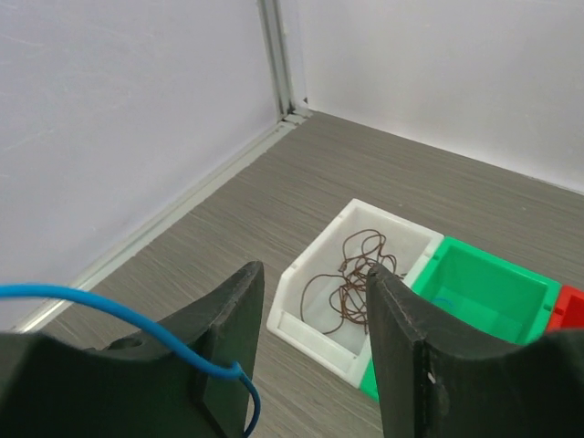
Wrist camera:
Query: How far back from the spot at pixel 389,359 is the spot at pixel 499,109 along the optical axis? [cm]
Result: 47.4 cm
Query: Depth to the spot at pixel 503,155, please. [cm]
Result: 60.2 cm
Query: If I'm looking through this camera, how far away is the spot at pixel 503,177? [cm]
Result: 58.7 cm
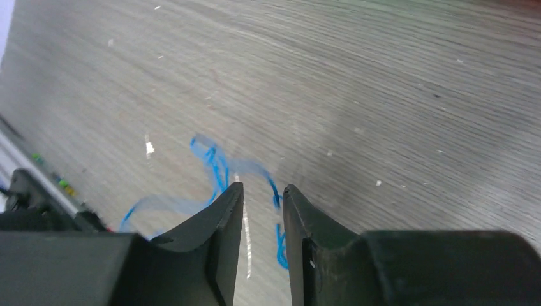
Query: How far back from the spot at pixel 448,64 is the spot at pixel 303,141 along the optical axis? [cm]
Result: 3.8 cm
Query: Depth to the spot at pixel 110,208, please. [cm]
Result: 28.2 cm
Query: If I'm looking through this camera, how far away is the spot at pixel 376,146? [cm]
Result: 16.6 cm
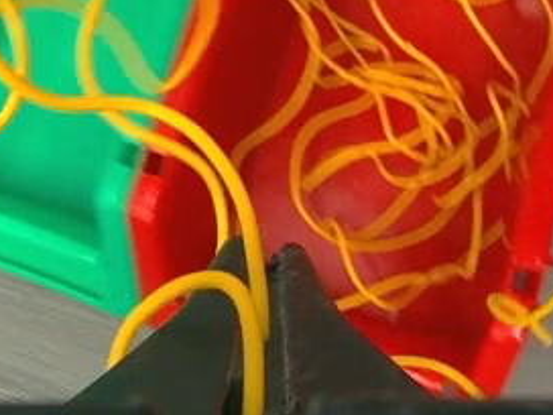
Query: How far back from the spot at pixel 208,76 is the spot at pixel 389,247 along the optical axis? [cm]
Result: 4.1 cm
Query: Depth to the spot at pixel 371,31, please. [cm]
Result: 32.4 cm
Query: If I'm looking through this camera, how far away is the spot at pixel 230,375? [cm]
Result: 8.8 cm
